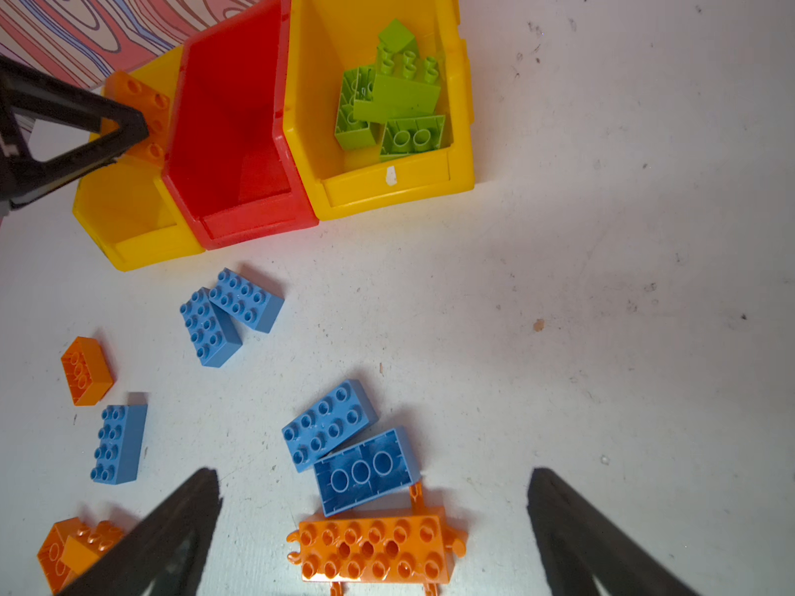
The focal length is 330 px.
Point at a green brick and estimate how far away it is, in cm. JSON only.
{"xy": [412, 135], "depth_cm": 26.9}
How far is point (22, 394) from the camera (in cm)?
40.0
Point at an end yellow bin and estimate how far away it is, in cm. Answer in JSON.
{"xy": [350, 183], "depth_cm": 24.8}
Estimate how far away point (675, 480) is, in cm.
17.6
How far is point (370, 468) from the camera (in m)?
0.21
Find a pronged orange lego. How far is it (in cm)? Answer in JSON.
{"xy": [85, 363], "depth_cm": 34.7}
